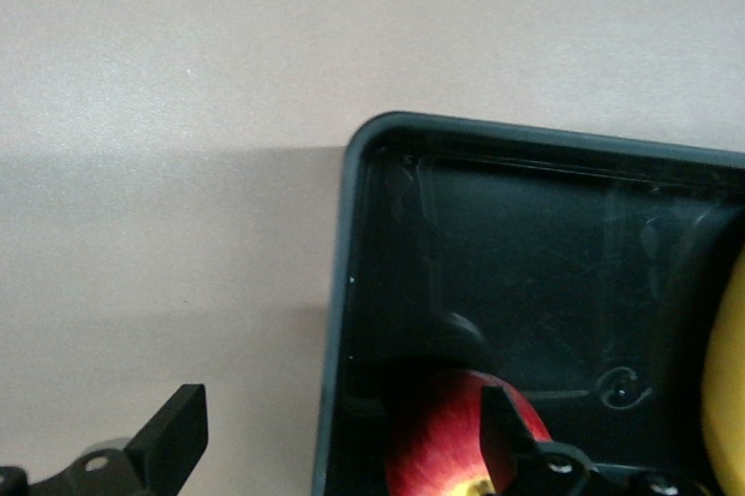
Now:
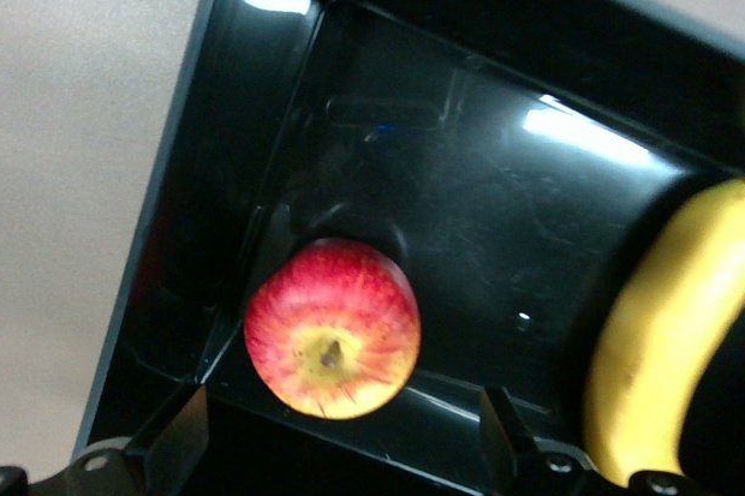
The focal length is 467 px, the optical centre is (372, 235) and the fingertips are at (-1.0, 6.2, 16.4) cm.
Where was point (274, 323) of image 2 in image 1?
[428, 490]
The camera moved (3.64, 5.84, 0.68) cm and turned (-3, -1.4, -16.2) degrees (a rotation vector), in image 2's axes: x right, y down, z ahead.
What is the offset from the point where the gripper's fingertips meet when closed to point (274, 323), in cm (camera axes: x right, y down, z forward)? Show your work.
Same point in image 1: (428, 490)
Lens distortion: small
Without the rotation = (428, 490) rotated by (3, 1.4, 16.2) degrees = (370, 467)
Disparity in y = 467 - 323 = 144 px
Pixels from centre = 467 - 235 = 232 px
Depth = (focal length * move down - pixels from centre * move ahead) / disparity = (467 * 5.84 - 232 * 0.68) / 144 = (2727.28 - 157.76) / 144 = 2569.52 / 144 = 17.8 cm
Right of the camera = (x - centre x) * depth / focal length = (274 - 372) * 17.8 / 467 = -3.7 cm
Down from the camera = (y - centre y) * depth / focal length = (323 - 235) * 17.8 / 467 = 3.4 cm
Offset = (right, down, depth) - fingertips = (-3.7, 3.4, 17.8) - (-1.0, 6.2, 16.4) = (-2.7, -2.8, 1.4) cm
Between the fingers? no
